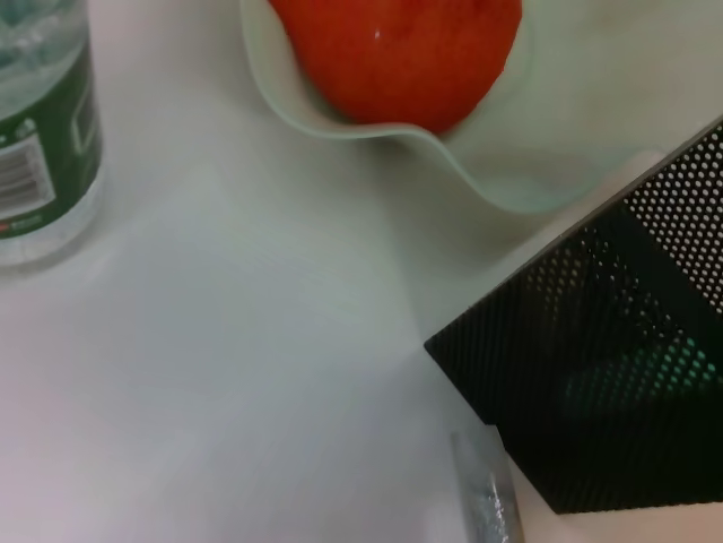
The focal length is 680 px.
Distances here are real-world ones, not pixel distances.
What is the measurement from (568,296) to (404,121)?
0.096 meters

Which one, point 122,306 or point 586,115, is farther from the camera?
point 586,115

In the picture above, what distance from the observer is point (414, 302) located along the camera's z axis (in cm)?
23.6

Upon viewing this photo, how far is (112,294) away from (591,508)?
0.514 feet

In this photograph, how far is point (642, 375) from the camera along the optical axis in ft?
0.517

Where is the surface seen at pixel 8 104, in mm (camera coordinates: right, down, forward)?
(-71, -33, 137)

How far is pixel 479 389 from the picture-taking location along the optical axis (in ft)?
0.709

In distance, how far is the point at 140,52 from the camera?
0.242 meters

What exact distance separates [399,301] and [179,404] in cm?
7.9

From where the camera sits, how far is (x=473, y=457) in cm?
22.1

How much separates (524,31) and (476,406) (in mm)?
164

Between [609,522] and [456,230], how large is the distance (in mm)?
111

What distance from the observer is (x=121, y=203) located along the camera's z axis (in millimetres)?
220

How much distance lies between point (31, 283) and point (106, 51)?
0.087 meters

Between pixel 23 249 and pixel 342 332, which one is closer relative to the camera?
pixel 23 249

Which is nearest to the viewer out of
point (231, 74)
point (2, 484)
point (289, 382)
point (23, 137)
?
point (23, 137)

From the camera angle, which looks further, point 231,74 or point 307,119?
point 231,74

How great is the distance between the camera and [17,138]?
145 millimetres

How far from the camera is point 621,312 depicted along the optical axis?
0.152m

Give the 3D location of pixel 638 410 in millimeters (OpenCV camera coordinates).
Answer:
(64, 33, 164)

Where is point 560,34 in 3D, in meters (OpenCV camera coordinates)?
(0.082, -0.102, 0.295)

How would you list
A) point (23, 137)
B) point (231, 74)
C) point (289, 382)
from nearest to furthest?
point (23, 137)
point (289, 382)
point (231, 74)

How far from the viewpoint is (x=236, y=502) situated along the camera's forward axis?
19.7 centimetres
